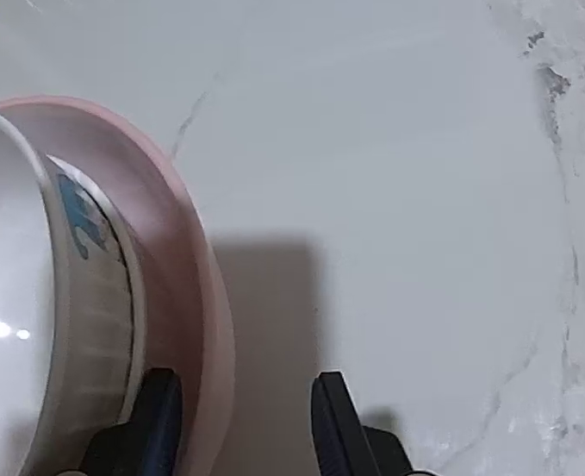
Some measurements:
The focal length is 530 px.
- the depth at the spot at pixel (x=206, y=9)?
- 249 millimeters
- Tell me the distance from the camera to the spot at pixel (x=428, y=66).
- 212 millimeters
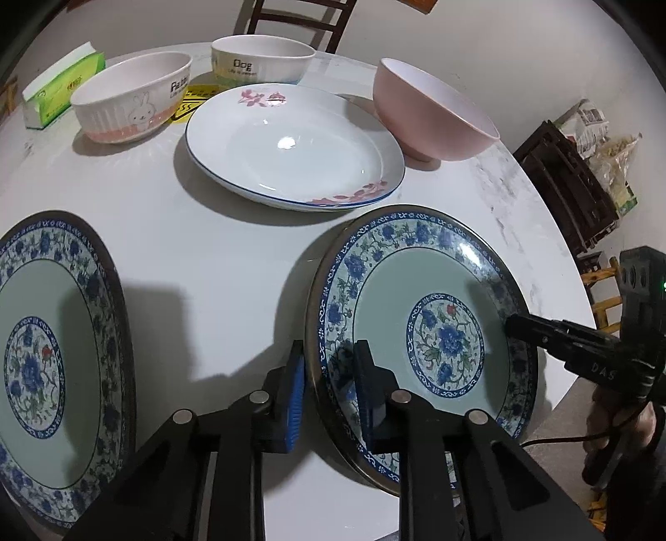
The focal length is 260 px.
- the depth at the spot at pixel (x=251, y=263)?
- 140 millimeters
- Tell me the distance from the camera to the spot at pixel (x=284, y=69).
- 178 millimeters
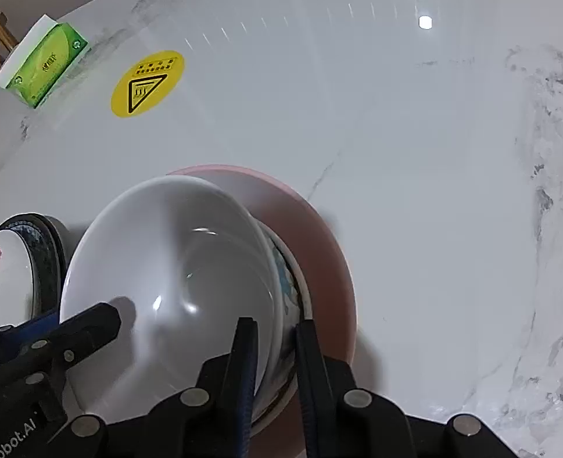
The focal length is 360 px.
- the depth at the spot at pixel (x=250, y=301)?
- 170 millimeters
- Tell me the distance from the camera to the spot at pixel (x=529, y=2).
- 255 millimeters
